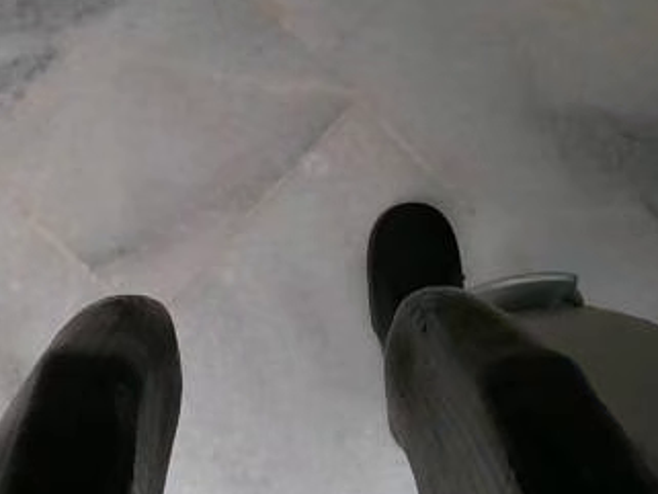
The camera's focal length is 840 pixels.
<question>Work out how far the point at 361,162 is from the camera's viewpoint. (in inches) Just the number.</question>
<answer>26.4</answer>
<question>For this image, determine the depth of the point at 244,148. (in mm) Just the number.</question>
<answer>669</answer>
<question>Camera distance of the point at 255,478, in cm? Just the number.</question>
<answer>67.1</answer>
